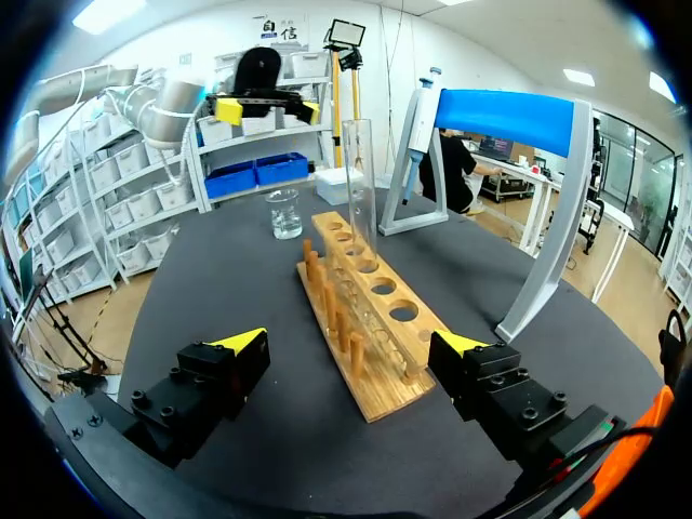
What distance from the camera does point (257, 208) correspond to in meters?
0.597

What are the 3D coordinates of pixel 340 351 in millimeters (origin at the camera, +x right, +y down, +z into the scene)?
(-10, 97, 207)

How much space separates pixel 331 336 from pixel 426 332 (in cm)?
11.6

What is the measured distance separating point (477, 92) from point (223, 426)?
1.564ft

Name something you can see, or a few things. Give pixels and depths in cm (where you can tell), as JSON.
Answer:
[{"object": "tube", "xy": [359, 181], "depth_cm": 16.5}, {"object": "rack", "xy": [368, 315]}]

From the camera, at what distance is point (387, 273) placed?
7.62 inches

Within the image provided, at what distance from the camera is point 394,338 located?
13.9 cm

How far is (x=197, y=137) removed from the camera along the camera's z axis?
133.7cm

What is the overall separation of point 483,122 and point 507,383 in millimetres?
285

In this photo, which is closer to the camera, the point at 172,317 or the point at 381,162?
the point at 172,317

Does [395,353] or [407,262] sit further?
[407,262]

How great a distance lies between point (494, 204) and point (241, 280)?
3.230 metres

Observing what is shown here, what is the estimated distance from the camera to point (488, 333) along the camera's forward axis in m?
0.220

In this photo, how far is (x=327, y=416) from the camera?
160 mm

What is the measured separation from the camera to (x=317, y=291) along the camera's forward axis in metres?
0.266

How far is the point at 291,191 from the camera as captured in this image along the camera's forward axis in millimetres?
429

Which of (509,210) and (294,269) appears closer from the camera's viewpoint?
(294,269)

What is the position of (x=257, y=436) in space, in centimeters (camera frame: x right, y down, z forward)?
(-8.1, 16.1, 13.8)
